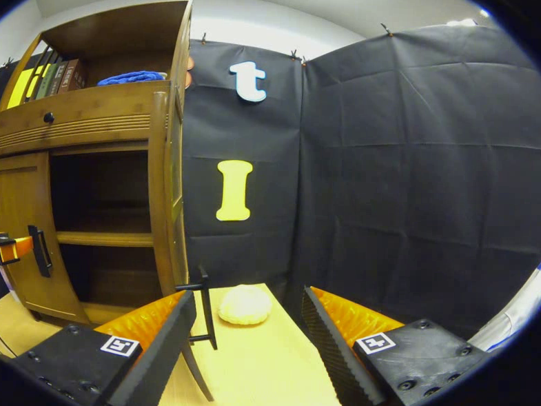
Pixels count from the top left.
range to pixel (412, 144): 62.3 centimetres.
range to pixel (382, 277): 72.9 centimetres.
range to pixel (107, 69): 53.9 centimetres.
